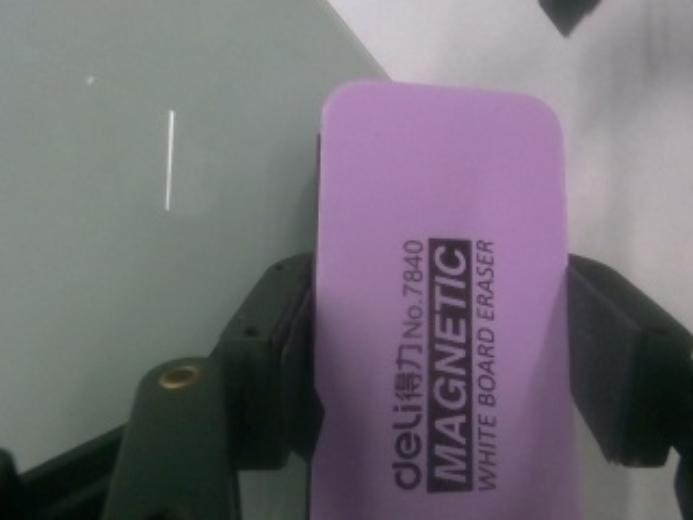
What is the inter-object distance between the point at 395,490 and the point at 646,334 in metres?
0.045

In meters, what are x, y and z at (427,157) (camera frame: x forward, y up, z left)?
(0.085, 0.019, -0.015)

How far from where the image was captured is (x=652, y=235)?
168 mm

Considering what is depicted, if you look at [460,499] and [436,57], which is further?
[436,57]

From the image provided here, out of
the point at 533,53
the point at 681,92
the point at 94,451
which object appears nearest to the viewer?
the point at 94,451

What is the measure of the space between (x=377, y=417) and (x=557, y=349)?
3.3 centimetres

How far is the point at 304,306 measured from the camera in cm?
8.0

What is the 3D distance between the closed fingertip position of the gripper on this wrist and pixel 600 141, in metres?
0.141

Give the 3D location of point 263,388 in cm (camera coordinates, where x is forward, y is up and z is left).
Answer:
(6.7, -1.8, 1.1)

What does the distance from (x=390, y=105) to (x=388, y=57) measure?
8.83 inches

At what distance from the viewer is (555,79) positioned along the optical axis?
22.9cm

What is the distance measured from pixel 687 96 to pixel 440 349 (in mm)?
199

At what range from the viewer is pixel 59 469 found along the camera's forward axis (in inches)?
2.53

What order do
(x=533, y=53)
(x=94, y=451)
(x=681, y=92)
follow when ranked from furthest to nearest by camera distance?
1. (x=533, y=53)
2. (x=681, y=92)
3. (x=94, y=451)

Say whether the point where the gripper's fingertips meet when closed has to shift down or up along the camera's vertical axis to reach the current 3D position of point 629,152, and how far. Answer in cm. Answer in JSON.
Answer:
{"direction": "up", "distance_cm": 5.4}

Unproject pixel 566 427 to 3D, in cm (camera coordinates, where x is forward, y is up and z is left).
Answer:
(7.8, -2.9, -3.8)

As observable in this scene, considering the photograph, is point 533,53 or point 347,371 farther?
point 533,53

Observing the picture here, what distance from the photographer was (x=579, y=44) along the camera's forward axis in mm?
236

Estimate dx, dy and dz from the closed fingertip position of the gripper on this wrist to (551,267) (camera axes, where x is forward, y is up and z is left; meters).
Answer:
(-0.030, 0.006, -0.017)

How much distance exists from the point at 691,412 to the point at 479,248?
1.56 inches

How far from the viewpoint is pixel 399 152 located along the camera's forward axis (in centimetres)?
8.5

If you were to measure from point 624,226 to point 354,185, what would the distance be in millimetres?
140

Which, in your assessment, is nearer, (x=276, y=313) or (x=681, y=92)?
(x=276, y=313)

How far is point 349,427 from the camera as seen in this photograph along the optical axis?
77 millimetres

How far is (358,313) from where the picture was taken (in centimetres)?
8.0

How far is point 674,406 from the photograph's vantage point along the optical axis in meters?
0.062

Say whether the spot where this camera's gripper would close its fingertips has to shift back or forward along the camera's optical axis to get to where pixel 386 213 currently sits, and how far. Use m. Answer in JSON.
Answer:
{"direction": "back", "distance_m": 0.029}
